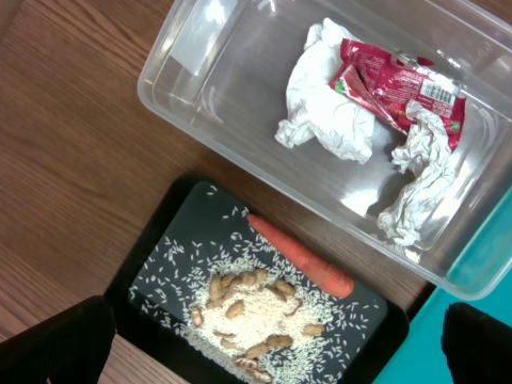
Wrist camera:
Suppose you drive the end effector forward by 10 cm. Would you still come up short of the black tray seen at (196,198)? Reply YES or NO.
Answer:
YES
Left or right: which way must the jaws travel to line up with the red wrapper? Tell me briefly.
Answer:
right
How far must the fingertips go to be at the carrot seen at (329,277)? I need it in centimetres. Tell me briefly.
Answer:
approx 25.9 cm
Need the vertical delta between the gripper's pointing axis and the red wrapper in end-effector coordinates. I need it in centimetres. Answer in a sentence.
Answer:
Go 2.7 cm up.
How far to go forward till I'm level with the red wrapper? I need it in centimetres. Answer in a sentence.
Answer:
The red wrapper is 25.1 cm ahead.
